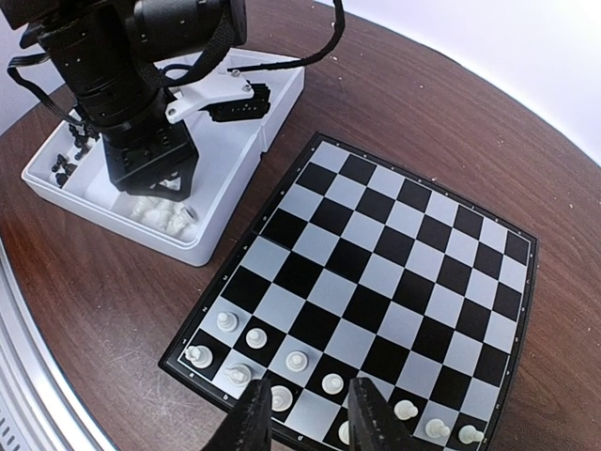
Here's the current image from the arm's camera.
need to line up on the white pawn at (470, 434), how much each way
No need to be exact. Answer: right by 0.13 meters; down by 0.14 meters
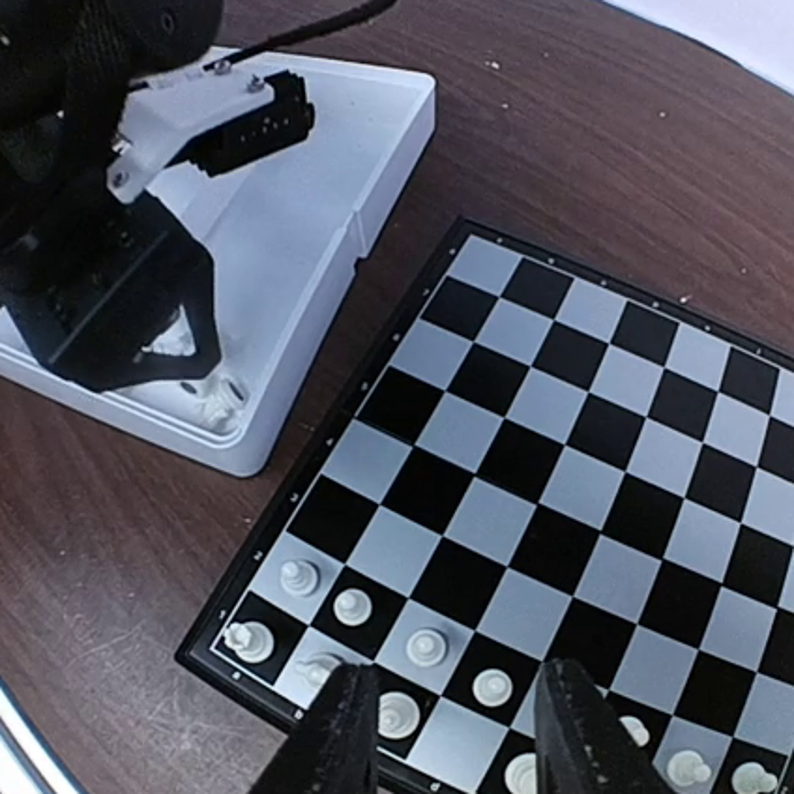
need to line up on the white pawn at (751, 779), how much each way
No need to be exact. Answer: right by 0.13 meters; down by 0.16 meters
